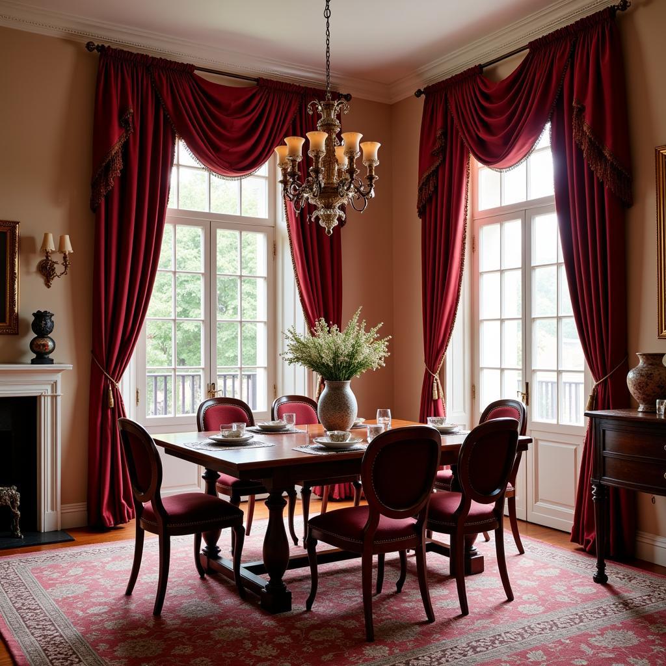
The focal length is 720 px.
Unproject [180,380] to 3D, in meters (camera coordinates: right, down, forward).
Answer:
(-1.24, 0.38, 5.82)

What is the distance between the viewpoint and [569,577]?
4.03 meters

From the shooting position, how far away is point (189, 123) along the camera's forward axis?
5590 mm

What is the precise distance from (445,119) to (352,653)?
14.3 feet

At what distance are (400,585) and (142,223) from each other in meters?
3.21

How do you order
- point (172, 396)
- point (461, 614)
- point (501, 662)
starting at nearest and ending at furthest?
point (501, 662) < point (461, 614) < point (172, 396)

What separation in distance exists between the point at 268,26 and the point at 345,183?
6.86 feet

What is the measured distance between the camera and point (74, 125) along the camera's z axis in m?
5.27

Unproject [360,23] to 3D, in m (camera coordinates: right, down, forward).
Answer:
(0.20, -2.30, 5.32)

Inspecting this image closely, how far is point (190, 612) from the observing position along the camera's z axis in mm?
3533

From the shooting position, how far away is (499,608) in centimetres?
357

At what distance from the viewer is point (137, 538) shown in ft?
12.1

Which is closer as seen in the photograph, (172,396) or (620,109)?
(620,109)

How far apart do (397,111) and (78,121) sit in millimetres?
2878

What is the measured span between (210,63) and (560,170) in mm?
2921

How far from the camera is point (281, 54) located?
5914mm

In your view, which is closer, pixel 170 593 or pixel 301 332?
pixel 170 593

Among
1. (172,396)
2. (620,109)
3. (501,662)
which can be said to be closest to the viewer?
(501,662)

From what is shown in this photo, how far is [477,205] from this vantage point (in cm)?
598

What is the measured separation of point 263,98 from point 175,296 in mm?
1812

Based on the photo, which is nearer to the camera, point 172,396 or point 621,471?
point 621,471

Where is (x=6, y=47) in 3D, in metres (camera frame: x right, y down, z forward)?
(-2.28, -2.00, 5.02)

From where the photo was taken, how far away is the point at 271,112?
19.8 ft
